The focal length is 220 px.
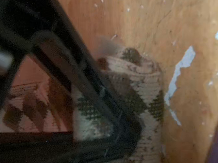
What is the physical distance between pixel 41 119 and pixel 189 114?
4.70 inches

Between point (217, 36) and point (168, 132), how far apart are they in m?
0.054

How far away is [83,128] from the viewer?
3.83 inches

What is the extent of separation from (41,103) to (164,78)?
4.07 inches

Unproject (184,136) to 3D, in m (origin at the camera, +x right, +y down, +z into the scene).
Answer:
(0.041, 0.028, 0.111)

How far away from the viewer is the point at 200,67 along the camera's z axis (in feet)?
0.353

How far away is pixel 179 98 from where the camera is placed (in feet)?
0.376

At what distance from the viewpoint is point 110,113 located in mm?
92

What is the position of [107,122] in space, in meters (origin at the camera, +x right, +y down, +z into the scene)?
(0.000, 0.017, 0.098)

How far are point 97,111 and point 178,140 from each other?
4.9 centimetres

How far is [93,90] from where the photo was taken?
8.6 cm

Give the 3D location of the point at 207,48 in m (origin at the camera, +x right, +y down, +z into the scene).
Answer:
(0.050, -0.016, 0.105)

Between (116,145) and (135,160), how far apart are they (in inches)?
0.55

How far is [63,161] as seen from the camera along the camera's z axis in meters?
0.084

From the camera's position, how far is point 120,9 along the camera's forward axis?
145 mm

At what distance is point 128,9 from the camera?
0.140 metres

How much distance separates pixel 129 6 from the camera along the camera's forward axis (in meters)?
0.140

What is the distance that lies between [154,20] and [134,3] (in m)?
0.018
